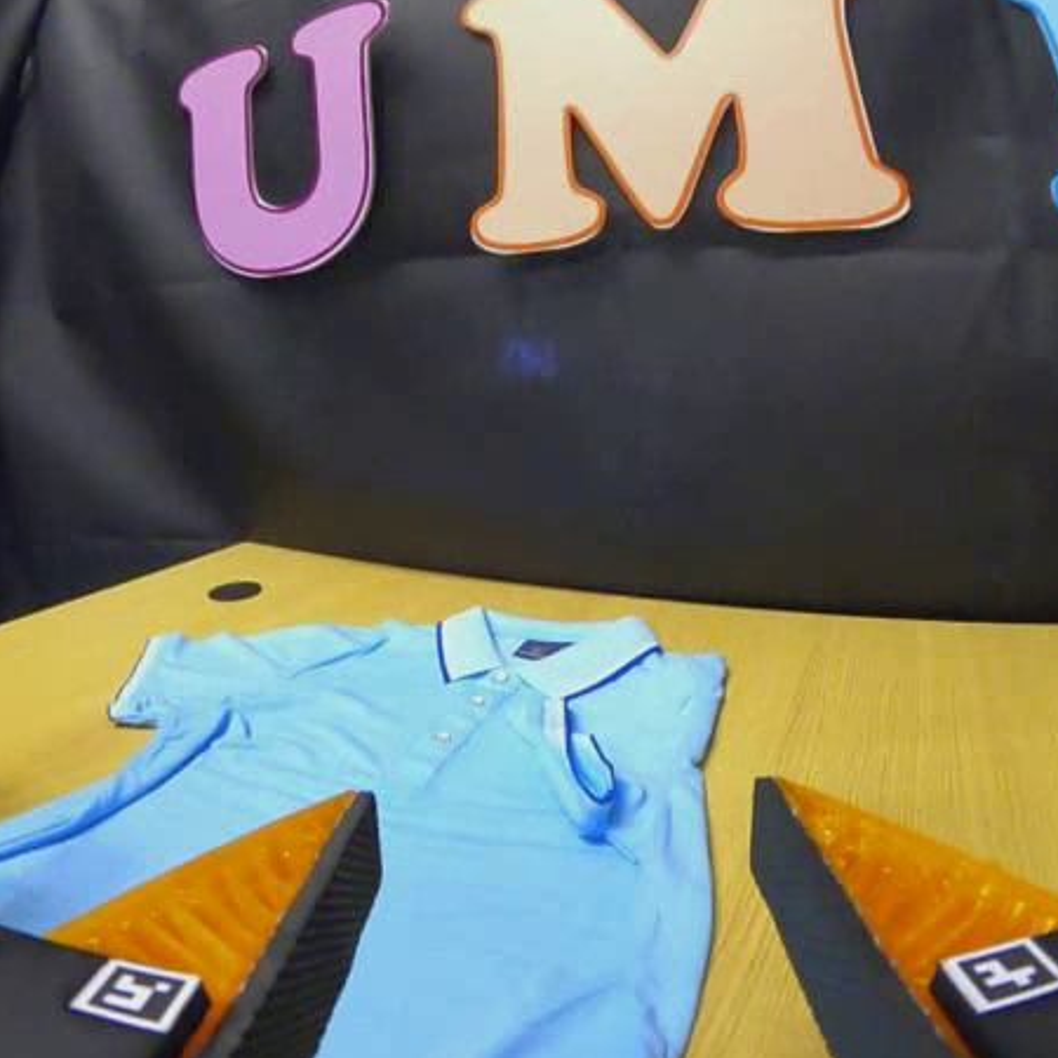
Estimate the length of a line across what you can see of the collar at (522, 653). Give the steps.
Real span ≈ 14.9 cm
Opposite edges: (437, 648), (634, 660)
Span in pixels = sqrt((634 - 437)^2 + (660 - 648)^2) = 197 px
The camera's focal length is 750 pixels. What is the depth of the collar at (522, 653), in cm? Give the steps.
Distance = focal length * real span / span in pixels = 750 * 14.9 / 197 = 56.7 cm
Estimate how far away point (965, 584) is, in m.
0.557
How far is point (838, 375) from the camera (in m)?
0.559
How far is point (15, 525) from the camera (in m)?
0.896
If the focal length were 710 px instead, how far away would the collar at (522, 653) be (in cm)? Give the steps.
Distance = focal length * real span / span in pixels = 710 * 14.9 / 197 = 53.7 cm
